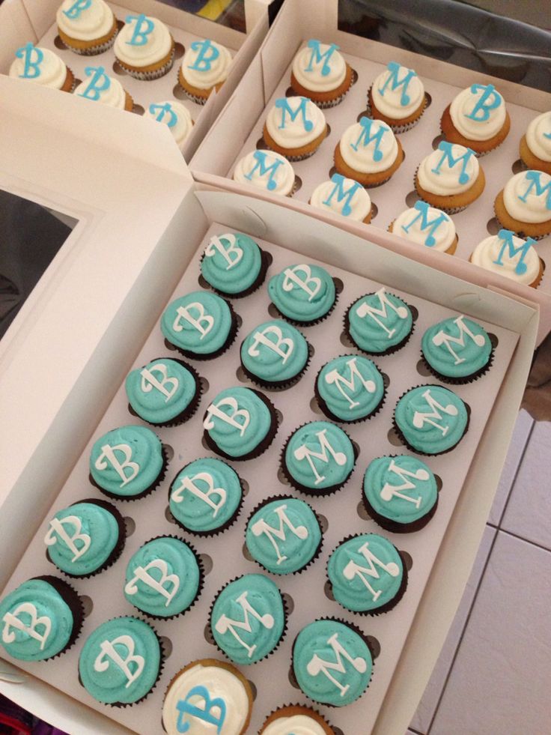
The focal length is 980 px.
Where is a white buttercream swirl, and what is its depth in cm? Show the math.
Location: (507, 262)
Edges: (475, 249), (539, 270)
Apparent span = sqrt((539 - 475)^2 + (270 - 249)^2) = 67 px
True span ≈ 5.4 cm
Depth = focal length * true span / apparent span = 980 * 5.4 / 67 = 79.0 cm
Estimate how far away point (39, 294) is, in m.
0.772
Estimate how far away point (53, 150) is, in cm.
82.1
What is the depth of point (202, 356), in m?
0.804
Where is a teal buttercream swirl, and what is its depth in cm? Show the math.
Location: (248, 618)
Edges: (238, 663), (257, 574)
Apparent span = sqrt((257 - 238)^2 + (663 - 574)^2) = 91 px
True span ≈ 6.6 cm
Depth = focal length * true span / apparent span = 980 * 6.6 / 91 = 71.1 cm
